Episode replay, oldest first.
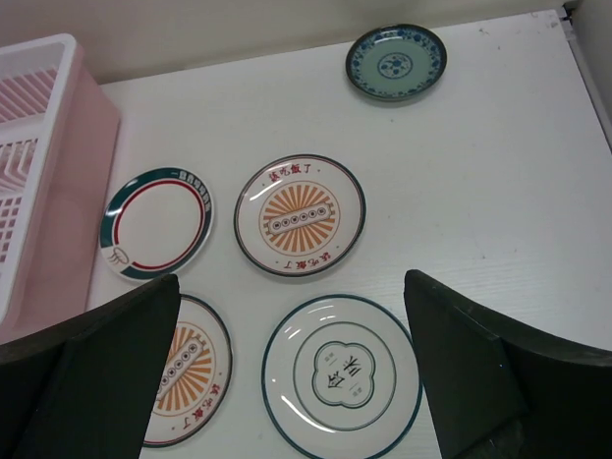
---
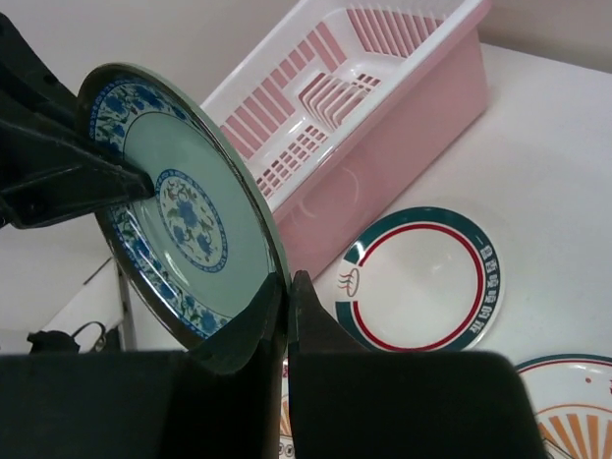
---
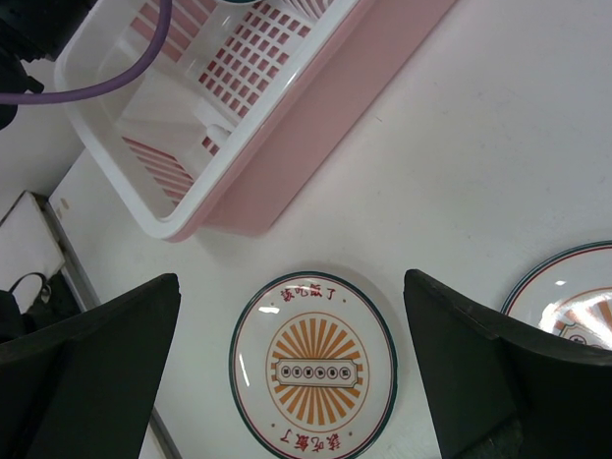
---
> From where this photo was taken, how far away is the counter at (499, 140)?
Around 0.351 m.
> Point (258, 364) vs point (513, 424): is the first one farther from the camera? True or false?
True.
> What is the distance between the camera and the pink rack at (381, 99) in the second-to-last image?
Around 0.355 m.
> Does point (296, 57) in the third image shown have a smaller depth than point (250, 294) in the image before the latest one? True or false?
False.
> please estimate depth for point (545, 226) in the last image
Around 0.320 m.
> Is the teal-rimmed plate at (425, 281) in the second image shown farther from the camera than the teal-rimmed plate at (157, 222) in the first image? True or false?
False.
